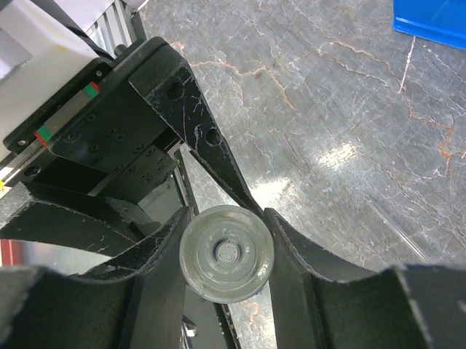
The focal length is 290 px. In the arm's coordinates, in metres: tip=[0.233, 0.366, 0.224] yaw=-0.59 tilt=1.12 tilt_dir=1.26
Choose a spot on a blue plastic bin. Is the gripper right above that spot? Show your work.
Blue plastic bin: pixel (437, 21)
Where the gripper would land: (316, 221)
Gap right in the image ≈ 0.132 m
Gap up in the image ≈ 0.184 m
Image right, in the arm's axes = (cos(yaw), sin(yaw)) = (cos(-0.59), sin(-0.59)) = (0.831, -0.556)
Image up, in the arm's axes = (-sin(yaw), cos(yaw)) = (0.556, 0.831)
Move = gap right × image right + gap up × image up = 0.132 × (0.831, -0.556) + 0.184 × (0.556, 0.831) = (0.212, 0.080) m
Goal = tip + move = (0.233, 0.366) + (0.212, 0.080) = (0.445, 0.446) m
Length of the move = √(0.212² + 0.080²) = 0.227 m
Lined up (within 0.02 m)? 0.227 ≥ 0.02, so no
